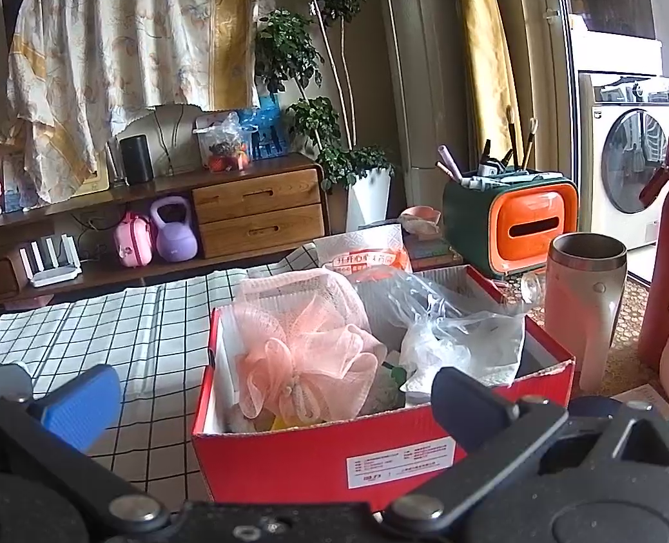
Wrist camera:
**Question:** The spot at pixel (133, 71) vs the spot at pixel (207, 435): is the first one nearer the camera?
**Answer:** Nope

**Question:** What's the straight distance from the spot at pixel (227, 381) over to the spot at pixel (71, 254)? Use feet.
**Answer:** 5.9 ft

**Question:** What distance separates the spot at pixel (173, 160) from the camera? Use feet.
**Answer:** 6.6 ft

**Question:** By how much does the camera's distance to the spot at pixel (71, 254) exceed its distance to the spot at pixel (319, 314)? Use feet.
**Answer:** 4.8 ft

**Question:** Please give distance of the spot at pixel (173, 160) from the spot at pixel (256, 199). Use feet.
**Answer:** 1.7 ft

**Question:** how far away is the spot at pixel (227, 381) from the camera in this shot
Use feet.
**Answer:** 1.2 ft

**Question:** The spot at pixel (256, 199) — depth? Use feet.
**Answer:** 5.9 ft

